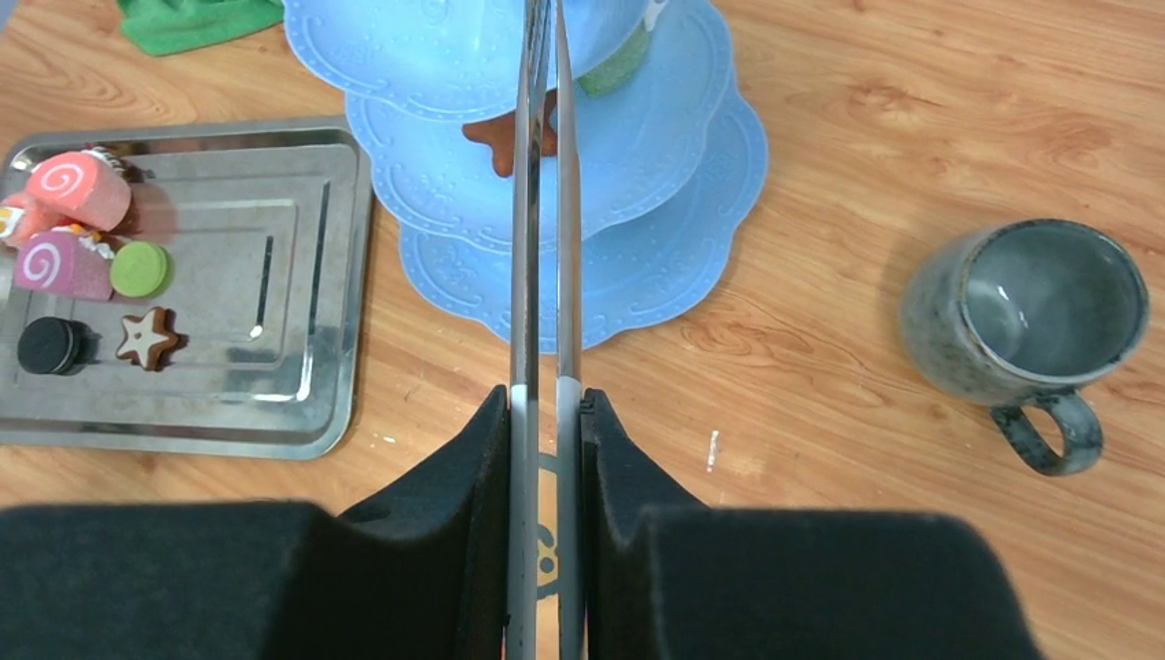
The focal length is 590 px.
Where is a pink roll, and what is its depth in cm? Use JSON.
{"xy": [78, 186], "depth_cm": 44.5}
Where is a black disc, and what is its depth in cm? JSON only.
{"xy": [50, 337], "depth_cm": 46.0}
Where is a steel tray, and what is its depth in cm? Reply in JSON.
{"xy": [253, 191], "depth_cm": 46.4}
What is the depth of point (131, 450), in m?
0.447
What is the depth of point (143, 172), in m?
0.486
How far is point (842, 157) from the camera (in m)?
0.387
